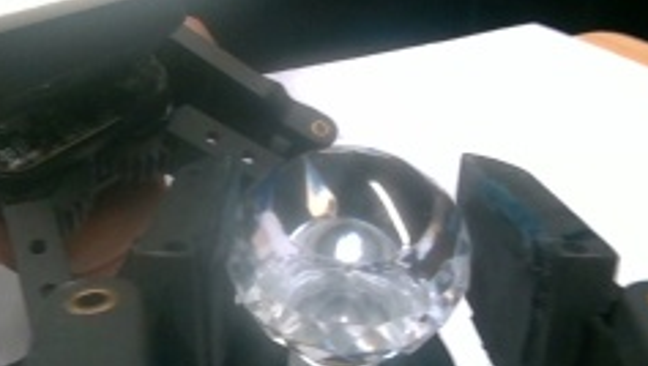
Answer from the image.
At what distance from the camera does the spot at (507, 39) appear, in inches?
Approximately 21.4 inches.

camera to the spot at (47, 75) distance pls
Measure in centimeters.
Approximately 12.4 centimeters.

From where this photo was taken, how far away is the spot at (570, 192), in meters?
Approximately 0.329 meters.

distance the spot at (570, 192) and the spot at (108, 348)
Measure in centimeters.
Approximately 31.0 centimeters.

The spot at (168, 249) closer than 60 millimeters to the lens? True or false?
False.

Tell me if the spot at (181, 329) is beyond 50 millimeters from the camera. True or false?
True.

